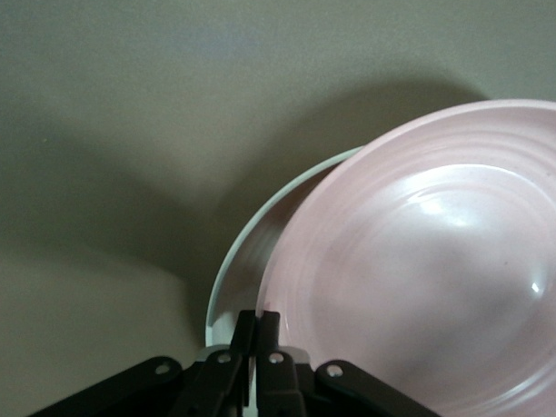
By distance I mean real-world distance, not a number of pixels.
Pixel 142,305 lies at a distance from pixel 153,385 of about 8.6 cm.
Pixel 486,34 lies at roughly 15.3 cm from the camera.
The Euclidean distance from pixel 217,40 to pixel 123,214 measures 8.8 cm.
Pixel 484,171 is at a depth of 15.6 cm.
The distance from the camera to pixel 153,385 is 10.2 cm.
